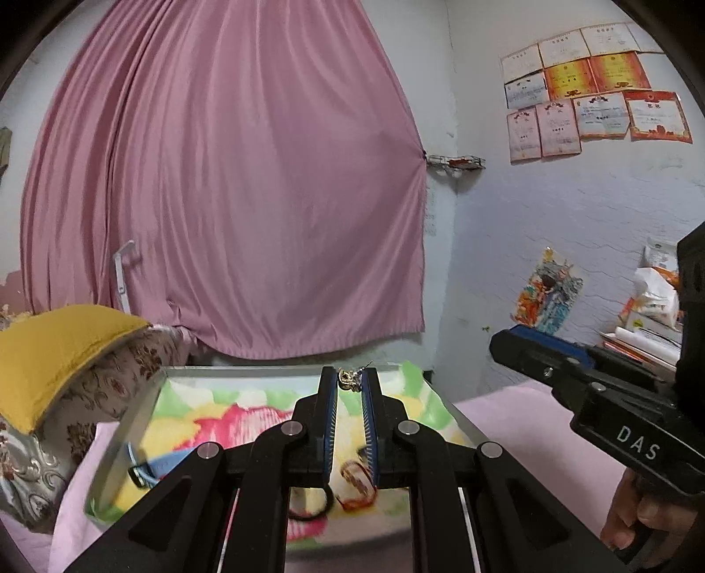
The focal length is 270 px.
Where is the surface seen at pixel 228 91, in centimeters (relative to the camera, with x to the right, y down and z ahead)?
(-59.3, -107.6, 92.6)

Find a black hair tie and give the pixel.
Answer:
(309,511)

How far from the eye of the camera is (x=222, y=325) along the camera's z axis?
1.25m

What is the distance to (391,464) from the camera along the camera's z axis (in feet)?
0.22

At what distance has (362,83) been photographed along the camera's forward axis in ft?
3.38

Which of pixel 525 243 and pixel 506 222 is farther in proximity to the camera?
pixel 506 222

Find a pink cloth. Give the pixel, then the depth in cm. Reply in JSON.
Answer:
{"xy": [507, 410], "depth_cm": 32.0}

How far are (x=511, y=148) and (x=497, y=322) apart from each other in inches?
33.68

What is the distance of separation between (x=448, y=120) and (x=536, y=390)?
1.58 meters

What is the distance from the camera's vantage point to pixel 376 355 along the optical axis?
5.024 ft

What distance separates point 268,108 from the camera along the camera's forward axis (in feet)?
3.33

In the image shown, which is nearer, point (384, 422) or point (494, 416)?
point (384, 422)

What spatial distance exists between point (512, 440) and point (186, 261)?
134.9 cm

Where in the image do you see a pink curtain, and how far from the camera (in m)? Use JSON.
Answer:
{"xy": [229, 199], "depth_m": 1.107}

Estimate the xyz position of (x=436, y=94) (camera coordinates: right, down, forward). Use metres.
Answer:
(0.532, -1.283, 1.195)

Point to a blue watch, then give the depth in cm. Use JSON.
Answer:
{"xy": [146, 470], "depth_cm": 14.4}

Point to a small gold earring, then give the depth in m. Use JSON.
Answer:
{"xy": [348, 380], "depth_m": 0.120}

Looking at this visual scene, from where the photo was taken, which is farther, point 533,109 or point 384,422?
point 533,109

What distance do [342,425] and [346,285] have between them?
109.0cm

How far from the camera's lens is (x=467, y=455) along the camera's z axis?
0.07m

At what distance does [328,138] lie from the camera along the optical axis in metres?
1.11

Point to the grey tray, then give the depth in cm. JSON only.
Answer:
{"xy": [128, 423], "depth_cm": 18.8}

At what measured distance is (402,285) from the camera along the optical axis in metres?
1.43
